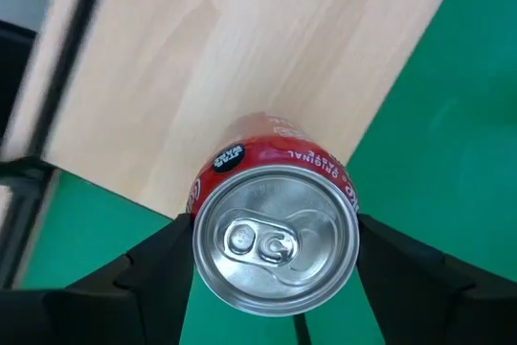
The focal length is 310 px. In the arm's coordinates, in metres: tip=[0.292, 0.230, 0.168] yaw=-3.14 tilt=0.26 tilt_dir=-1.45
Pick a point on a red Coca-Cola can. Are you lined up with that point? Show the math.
Red Coca-Cola can: pixel (278, 239)
Where the gripper would land: (274, 229)
Error right in the image ≈ 0.001 m
Error up in the image ≈ -0.002 m
Image right, in the arm's axes = (cos(yaw), sin(yaw)) = (cos(-3.14), sin(-3.14)) = (-1.000, -0.002)
Image up, in the arm's axes = (-sin(yaw), cos(yaw)) = (0.002, -1.000)
Move = error right * image right + error up * image up = 0.001 * (-1.000, -0.002) + (-0.002) * (0.002, -1.000) = (-0.001, 0.002) m
Target = tip + move = (0.292, 0.230) + (-0.001, 0.002) = (0.291, 0.232) m
Distance to move = sqrt((-0.001)^2 + 0.002^2) = 0.002 m
Lined up (within 0.02 m)? 0.002 < 0.02, so yes
